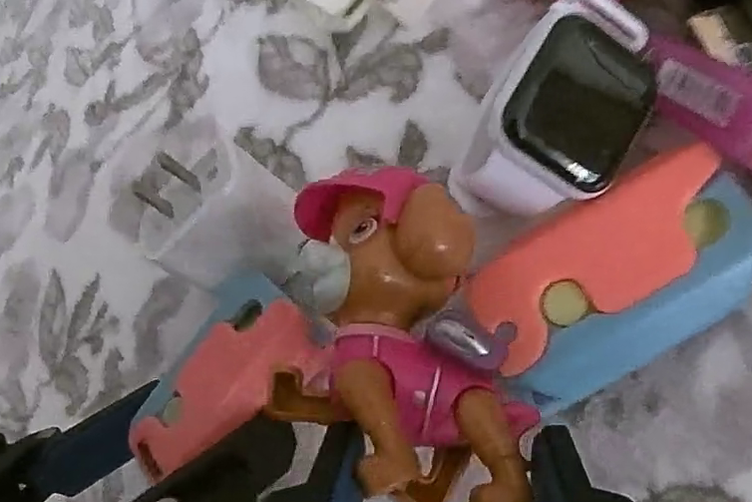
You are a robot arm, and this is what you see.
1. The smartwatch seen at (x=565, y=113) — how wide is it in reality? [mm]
34
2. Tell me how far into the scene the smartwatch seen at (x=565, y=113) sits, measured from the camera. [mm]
131
